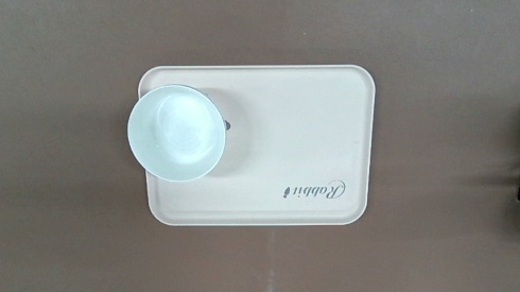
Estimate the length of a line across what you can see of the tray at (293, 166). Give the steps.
True size ~ 22.0 cm
Edge pixels: (256, 66), (256, 224)
Size in pixels = 224 - 66 = 158 px
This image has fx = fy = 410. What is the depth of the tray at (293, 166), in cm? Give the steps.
Depth = focal length * true size / size in pixels = 410 * 22.0 / 158 = 57.1 cm
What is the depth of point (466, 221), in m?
0.594
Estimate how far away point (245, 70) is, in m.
0.532
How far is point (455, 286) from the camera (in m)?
0.625
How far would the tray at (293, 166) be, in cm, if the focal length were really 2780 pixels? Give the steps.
Depth = focal length * true size / size in pixels = 2780 * 22.0 / 158 = 387.1 cm
